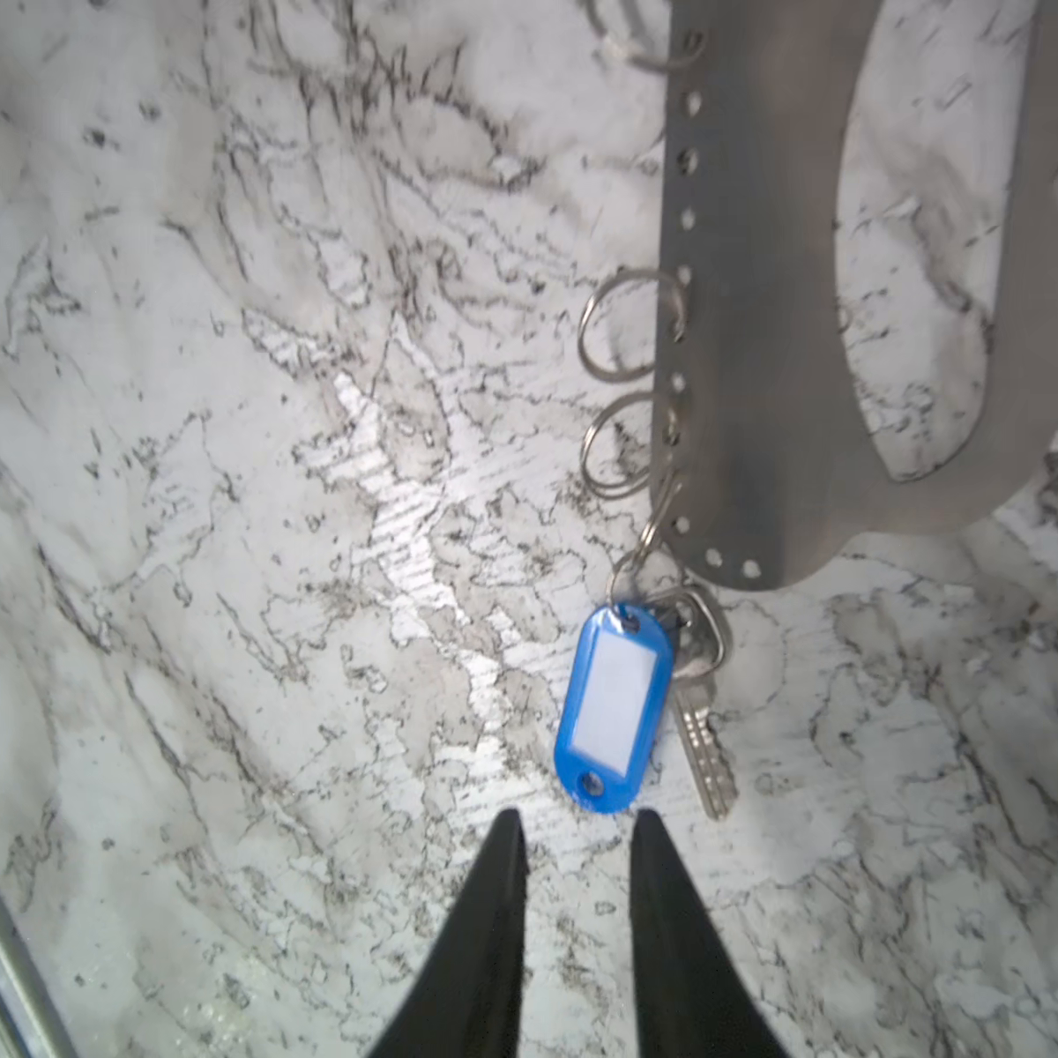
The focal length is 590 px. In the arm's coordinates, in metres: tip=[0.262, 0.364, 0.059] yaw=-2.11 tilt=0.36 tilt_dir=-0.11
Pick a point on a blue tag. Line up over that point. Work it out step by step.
Blue tag: at (626, 655)
Where the gripper would land: (602, 717)
Gap right in the picture ≈ 0.006 m
Gap up in the picture ≈ 0.014 m
Picture right, in the arm's axes = (cos(yaw), sin(yaw)) = (cos(-2.11), sin(-2.11)) = (-0.513, -0.858)
Picture up, in the arm's axes = (-sin(yaw), cos(yaw)) = (0.858, -0.513)
Move = gap right × picture right + gap up × picture up = 0.006 × (-0.513, -0.858) + 0.014 × (0.858, -0.513) = (0.009, -0.012) m
Goal = tip + move = (0.262, 0.364) + (0.009, -0.012) = (0.271, 0.352) m
Distance to move = √(0.009² + (-0.012)²) = 0.015 m
Lined up already (within 0.02 m)? 0.015 < 0.02, so yes
